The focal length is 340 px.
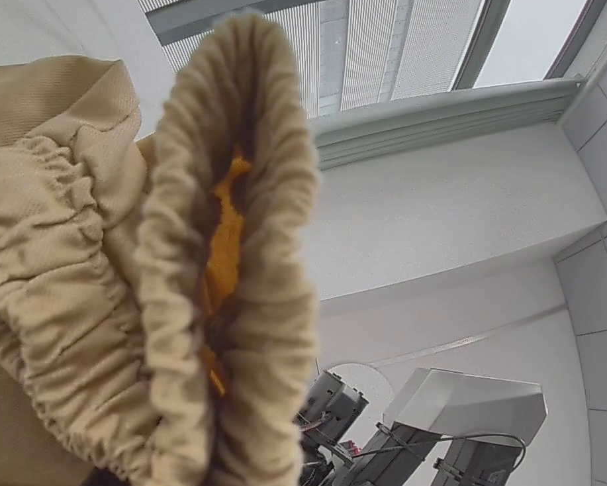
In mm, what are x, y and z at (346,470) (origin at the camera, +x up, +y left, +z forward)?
(-221, -57, 316)

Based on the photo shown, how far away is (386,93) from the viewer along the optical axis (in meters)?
1.87

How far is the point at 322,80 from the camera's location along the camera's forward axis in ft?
5.34

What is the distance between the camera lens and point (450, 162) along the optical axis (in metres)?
2.20

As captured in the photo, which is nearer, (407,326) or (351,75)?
(351,75)

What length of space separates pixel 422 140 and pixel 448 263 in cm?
73.0

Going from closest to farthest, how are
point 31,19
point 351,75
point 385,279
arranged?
1. point 31,19
2. point 351,75
3. point 385,279

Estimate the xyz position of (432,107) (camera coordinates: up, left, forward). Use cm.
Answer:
(70.2, -72.3, 183.8)

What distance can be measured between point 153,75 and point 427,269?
1.76m

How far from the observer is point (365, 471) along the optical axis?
12.25 inches

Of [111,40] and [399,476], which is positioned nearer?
[399,476]

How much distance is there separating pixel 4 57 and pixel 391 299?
2491 mm

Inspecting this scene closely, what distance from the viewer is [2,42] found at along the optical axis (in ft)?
0.68

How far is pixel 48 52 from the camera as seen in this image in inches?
11.46

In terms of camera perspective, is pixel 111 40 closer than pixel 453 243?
Yes

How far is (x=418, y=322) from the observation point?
2502 mm

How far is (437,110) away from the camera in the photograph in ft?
6.16

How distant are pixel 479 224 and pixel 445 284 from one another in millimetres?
543

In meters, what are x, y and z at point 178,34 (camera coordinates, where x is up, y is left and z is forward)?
(0.793, 0.413, 1.110)

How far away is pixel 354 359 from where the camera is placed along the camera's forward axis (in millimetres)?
2441

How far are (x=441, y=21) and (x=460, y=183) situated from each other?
965 mm

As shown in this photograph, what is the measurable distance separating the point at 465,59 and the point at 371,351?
190.4cm

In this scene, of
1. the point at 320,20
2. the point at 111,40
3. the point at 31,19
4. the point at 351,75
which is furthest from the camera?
the point at 351,75
